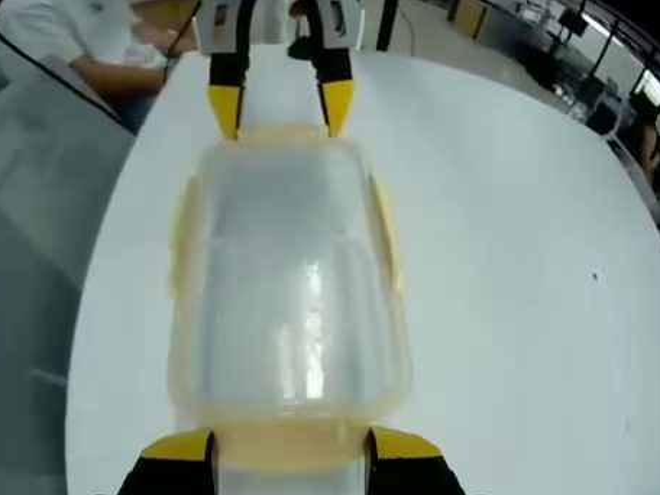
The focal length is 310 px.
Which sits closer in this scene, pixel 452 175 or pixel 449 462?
pixel 449 462

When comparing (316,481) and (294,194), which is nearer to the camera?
(316,481)

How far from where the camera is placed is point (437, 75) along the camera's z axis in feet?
1.658

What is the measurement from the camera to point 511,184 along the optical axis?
13.96 inches

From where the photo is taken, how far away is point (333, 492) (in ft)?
0.508

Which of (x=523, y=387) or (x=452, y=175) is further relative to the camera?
(x=452, y=175)

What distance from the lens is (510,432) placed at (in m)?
0.190

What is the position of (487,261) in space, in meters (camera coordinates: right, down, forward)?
(0.156, 0.009, 0.275)

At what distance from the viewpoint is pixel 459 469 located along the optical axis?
0.562 feet

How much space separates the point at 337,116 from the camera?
0.634 feet

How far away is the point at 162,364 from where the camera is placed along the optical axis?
18.2cm

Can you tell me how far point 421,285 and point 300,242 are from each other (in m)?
0.115

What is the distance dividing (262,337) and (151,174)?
22.6cm

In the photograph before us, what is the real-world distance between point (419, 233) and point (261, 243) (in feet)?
0.501

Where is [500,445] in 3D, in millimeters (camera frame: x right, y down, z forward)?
(147, 152, 184)

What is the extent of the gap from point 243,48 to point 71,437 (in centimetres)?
30.3

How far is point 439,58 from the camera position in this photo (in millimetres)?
2513
